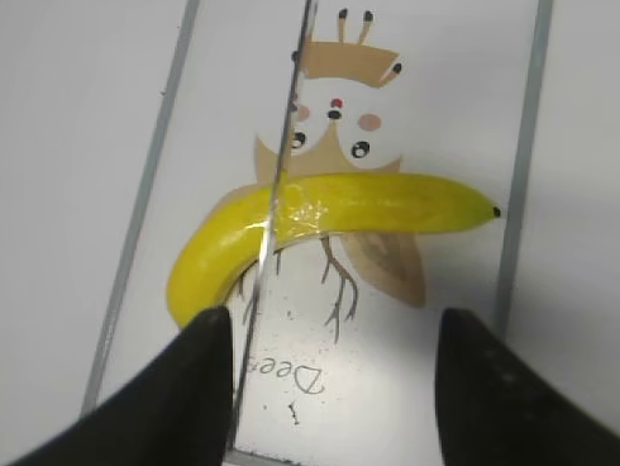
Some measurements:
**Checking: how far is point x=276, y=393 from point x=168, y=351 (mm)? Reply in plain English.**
Taking depth into account, point x=276, y=393 and point x=168, y=351 are 260 mm apart.

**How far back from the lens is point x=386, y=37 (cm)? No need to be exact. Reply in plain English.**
From where the picture was taken, point x=386, y=37 is about 35 cm away.

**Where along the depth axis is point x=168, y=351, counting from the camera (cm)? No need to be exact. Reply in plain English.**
Measured from the camera, point x=168, y=351 is 10 cm away.

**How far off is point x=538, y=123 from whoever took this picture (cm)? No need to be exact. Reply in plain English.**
In this image, the depth of point x=538, y=123 is roughly 34 cm.

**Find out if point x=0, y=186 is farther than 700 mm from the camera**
no

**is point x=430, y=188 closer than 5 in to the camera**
no

